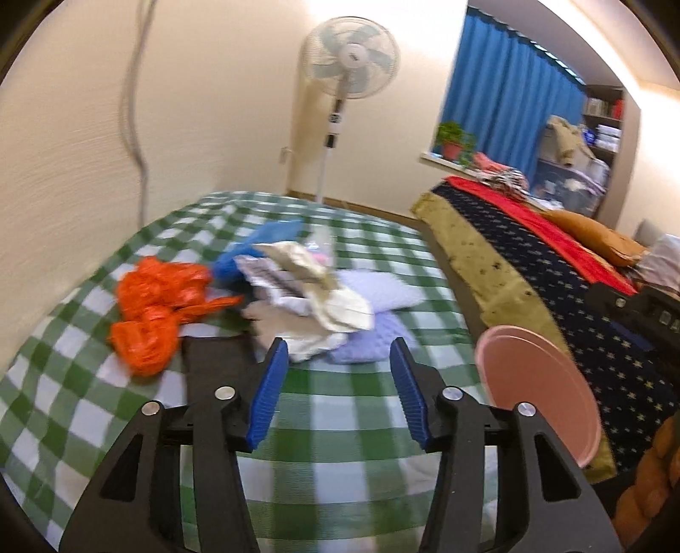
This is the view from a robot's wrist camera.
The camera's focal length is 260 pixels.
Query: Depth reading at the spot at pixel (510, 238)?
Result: Looks like 53.3 cm.
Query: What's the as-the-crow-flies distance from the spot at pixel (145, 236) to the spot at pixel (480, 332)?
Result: I'd say 70.3 cm.
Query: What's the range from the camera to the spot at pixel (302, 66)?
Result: The camera is 89.4 cm from the spot at pixel (302, 66).
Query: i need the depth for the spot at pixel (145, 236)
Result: Depth: 28.8 cm.
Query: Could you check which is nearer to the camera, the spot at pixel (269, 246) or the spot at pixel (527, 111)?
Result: The spot at pixel (269, 246) is nearer the lens.
